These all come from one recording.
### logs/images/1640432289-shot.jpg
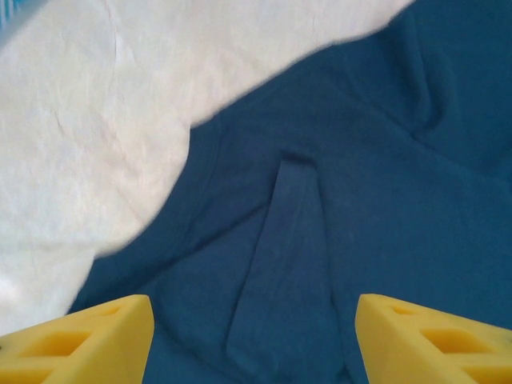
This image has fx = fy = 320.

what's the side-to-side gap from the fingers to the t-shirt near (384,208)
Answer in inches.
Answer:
Should be 4 inches to the right.
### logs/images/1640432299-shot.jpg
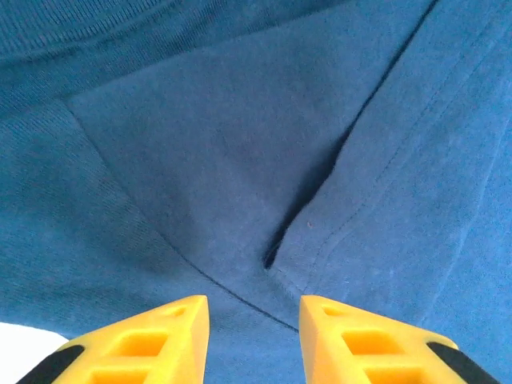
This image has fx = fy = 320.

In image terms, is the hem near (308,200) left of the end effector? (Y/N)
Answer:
N
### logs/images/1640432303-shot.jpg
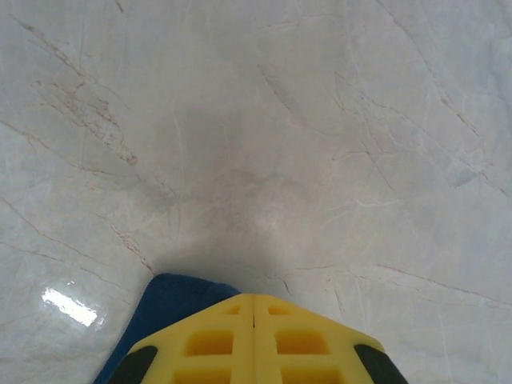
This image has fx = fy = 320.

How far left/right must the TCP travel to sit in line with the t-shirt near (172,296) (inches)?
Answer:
Around 1 inch to the left.
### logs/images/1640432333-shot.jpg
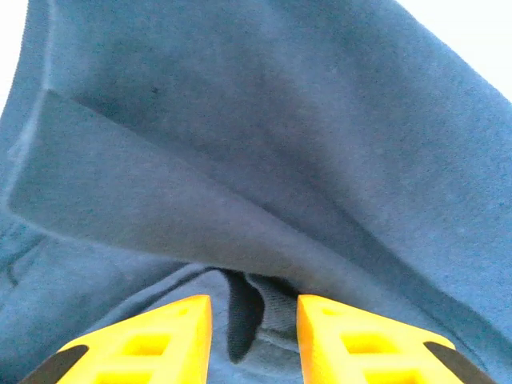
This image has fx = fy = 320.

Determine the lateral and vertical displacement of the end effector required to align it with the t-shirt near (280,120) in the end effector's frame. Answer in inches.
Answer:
Correction is 0 inches to the right and 2 inches up.
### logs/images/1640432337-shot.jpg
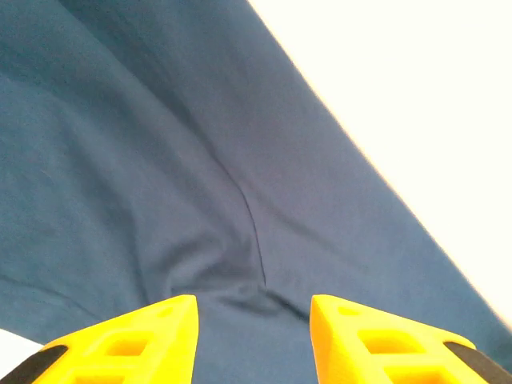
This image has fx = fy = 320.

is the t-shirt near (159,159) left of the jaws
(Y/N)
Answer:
Y
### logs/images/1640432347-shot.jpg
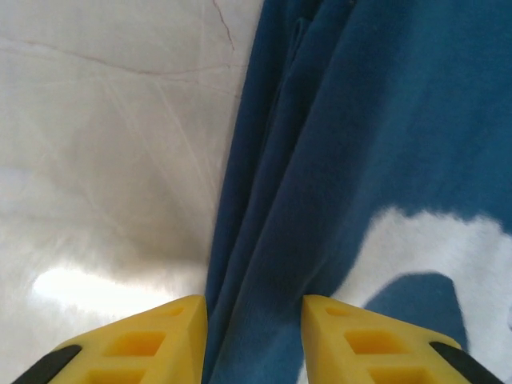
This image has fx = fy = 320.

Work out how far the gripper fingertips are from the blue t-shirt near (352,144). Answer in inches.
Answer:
About 2 inches straight-line.
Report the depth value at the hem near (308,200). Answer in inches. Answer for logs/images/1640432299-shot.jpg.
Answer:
Somewhere near 5 inches.
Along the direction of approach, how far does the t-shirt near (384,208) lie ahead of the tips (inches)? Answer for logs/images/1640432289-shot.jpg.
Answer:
6 inches forward.
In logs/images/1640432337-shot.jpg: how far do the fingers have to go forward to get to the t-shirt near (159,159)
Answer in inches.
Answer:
Around 4 inches to go.
